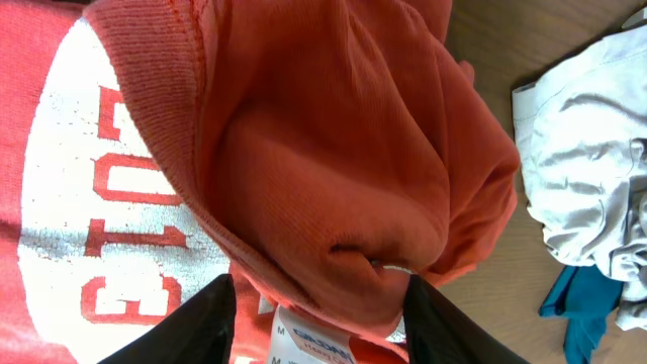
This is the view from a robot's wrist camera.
(1) In terms of depth, which comes first from the camera: the spot at pixel (170, 221) or the spot at pixel (296, 191)?
Solution: spot at pixel (296, 191)
(2) depth of the spot at pixel (123, 234)
(in centimeters)
Solution: 10.3
(3) I'd like the distance from the camera to the spot at pixel (355, 46). (in centimeters)
Solution: 8.5
(4) At what distance from the camera does the spot at pixel (181, 308) appear in centimeters?
Solution: 7.1
(5) How far away does the spot at pixel (267, 68) sit from the point where this was shot in centimeters?
Solution: 8.3
